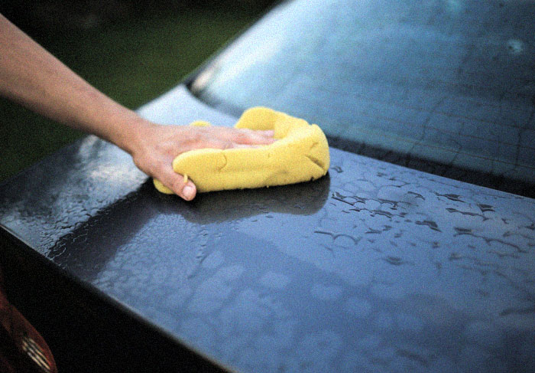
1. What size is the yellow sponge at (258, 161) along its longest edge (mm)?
215
